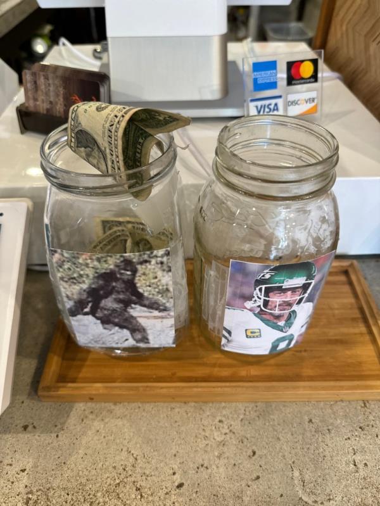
Q: For the glass mason jar @ (265, 233) and the folded dollar bill @ (119, 137), which is farther from the camera?
A: The glass mason jar is further.
Q: Can you estimate how far the jar mouth rim @ (94, 175) is from the folded dollar bill @ (119, 137)?
A: Straight line: 1.1 inches.
Q: Farther one, point (217, 422) or point (306, 185)?
A: The more distant is point (217, 422).
Q: Between the jar mouth rim @ (94, 175) and point (167, 58), which is further from where the shot was taken?
A: Point (167, 58) sits farther back.
Q: Looking at this photo, what's the depth of point (335, 392)?
A: 17.3 inches from the camera.
Q: how far is the glass mason jar @ (265, 233) from point (217, 422) in real life
A: Looks like 5.6 inches.
